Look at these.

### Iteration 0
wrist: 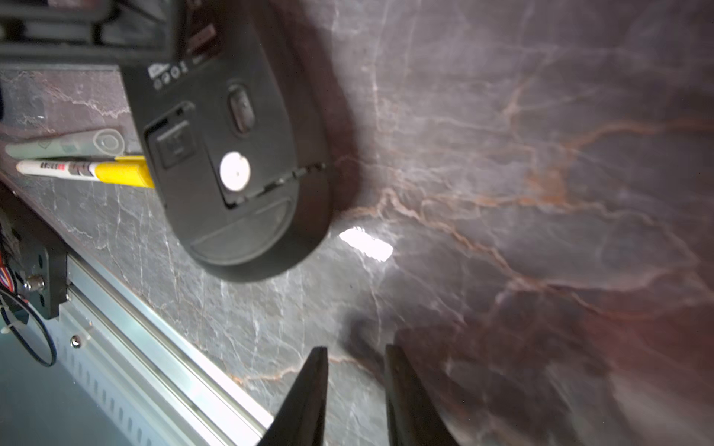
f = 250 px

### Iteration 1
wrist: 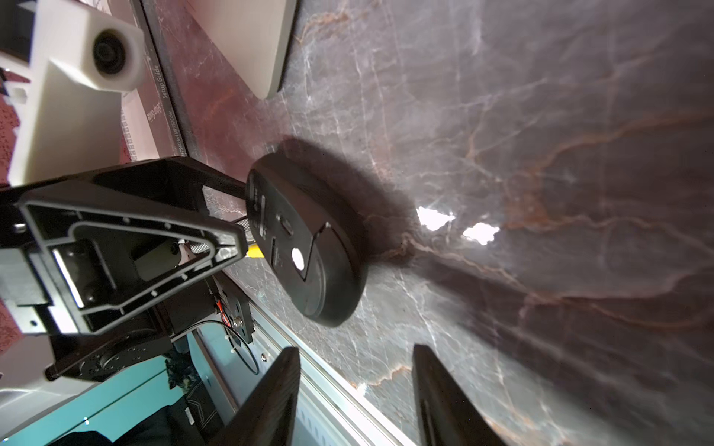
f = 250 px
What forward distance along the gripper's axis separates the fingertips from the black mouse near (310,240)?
2.8 cm.

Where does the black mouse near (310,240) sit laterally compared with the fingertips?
1.9 cm to the left.

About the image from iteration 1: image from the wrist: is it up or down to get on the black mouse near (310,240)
Up.

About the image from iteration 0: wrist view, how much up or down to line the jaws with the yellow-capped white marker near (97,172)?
4.8 cm up.

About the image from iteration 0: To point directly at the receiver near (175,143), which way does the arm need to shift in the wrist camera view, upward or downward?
Up.

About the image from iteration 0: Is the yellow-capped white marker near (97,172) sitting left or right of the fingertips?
Left.

